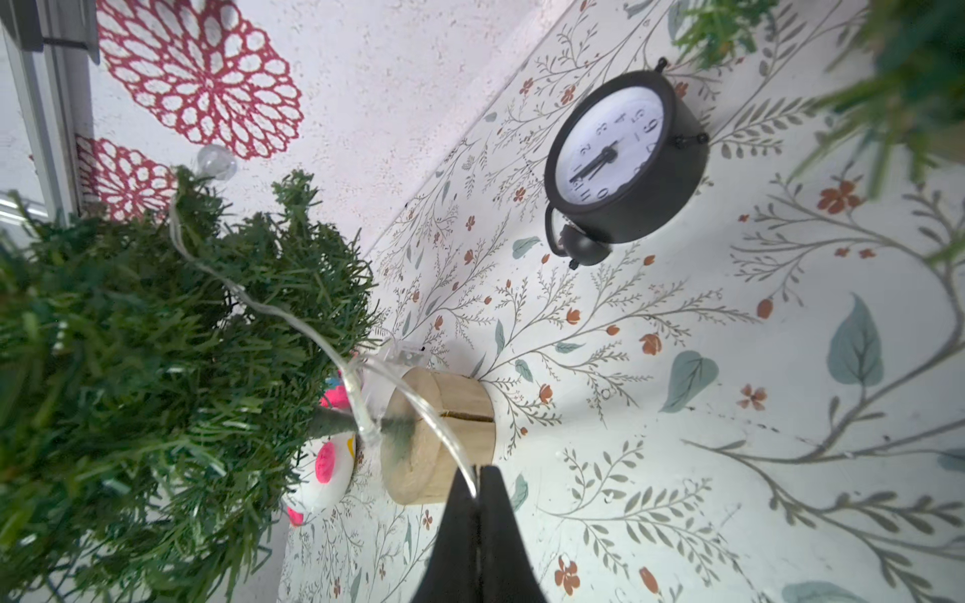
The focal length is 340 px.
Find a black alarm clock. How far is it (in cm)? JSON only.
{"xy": [628, 152], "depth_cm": 20.0}
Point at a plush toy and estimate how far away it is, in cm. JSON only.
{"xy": [326, 466], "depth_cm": 38.3}
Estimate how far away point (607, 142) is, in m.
0.213
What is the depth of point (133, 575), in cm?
14.4
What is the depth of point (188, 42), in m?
0.386
